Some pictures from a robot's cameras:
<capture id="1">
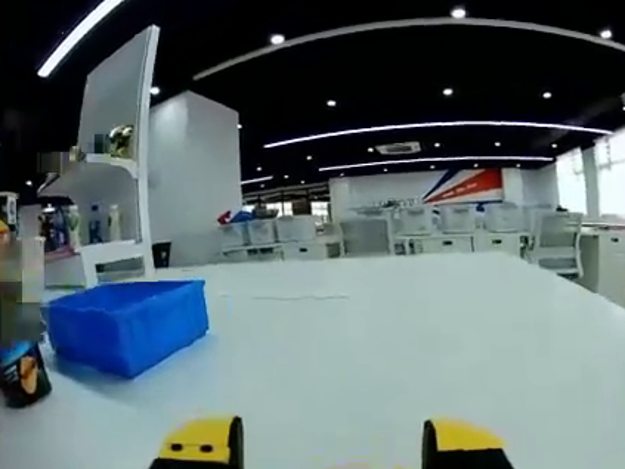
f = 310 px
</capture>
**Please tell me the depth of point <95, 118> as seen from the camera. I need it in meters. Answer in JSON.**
{"result_m": 1.44}

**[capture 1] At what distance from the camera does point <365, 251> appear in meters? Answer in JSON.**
{"result_m": 2.49}

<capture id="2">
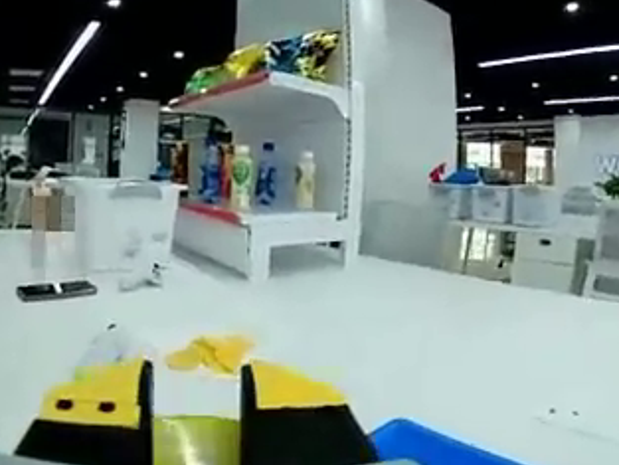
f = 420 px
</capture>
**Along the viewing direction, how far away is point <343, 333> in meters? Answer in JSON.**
{"result_m": 0.74}

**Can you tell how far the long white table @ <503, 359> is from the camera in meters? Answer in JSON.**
{"result_m": 0.62}

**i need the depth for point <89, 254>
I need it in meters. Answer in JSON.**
{"result_m": 0.95}

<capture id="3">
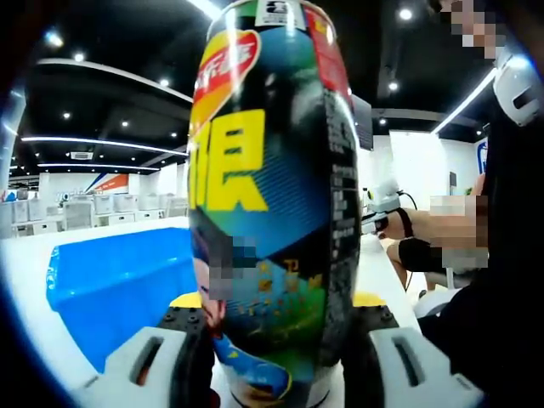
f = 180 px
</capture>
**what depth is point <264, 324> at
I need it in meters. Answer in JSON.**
{"result_m": 0.05}

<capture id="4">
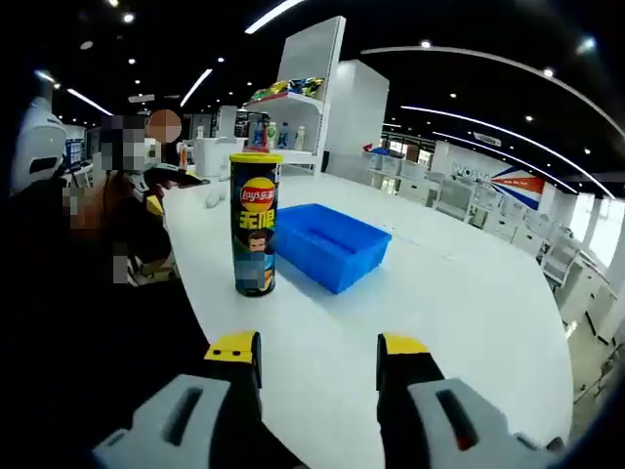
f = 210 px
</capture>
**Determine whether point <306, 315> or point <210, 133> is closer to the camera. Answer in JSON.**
{"result": "point <306, 315>"}

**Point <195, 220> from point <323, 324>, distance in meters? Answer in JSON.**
{"result_m": 0.47}

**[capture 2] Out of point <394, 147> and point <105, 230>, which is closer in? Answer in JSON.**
{"result": "point <105, 230>"}

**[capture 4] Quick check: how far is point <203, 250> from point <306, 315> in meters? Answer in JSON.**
{"result_m": 0.27}

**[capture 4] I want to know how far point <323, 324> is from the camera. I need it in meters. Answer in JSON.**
{"result_m": 0.28}

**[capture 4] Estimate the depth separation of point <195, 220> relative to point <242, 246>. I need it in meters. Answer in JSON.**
{"result_m": 0.26}

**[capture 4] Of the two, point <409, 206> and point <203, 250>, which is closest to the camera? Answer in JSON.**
{"result": "point <203, 250>"}

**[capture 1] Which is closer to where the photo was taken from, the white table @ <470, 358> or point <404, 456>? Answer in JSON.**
{"result": "point <404, 456>"}

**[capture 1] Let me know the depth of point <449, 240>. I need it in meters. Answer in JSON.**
{"result_m": 2.27}

